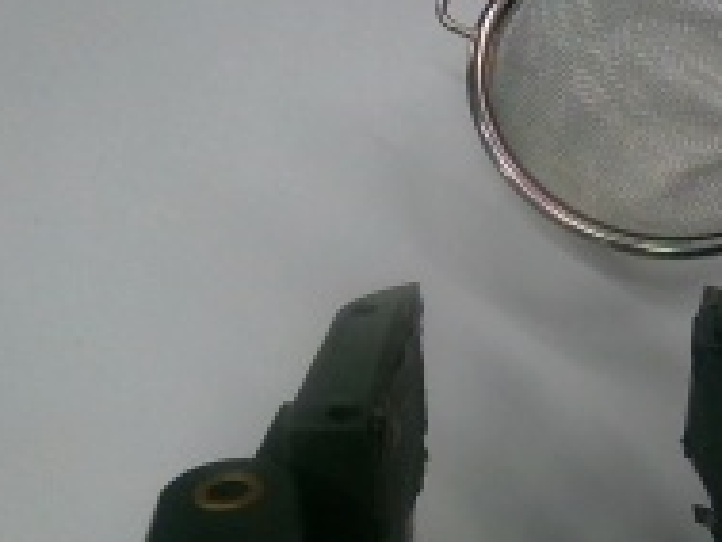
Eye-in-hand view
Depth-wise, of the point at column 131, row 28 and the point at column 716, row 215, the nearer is the point at column 716, row 215.
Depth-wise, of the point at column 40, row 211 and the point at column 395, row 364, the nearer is the point at column 395, row 364.
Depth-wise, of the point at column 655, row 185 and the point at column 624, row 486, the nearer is the point at column 624, row 486.
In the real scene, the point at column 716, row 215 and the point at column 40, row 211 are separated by 0.14 m, point to point.
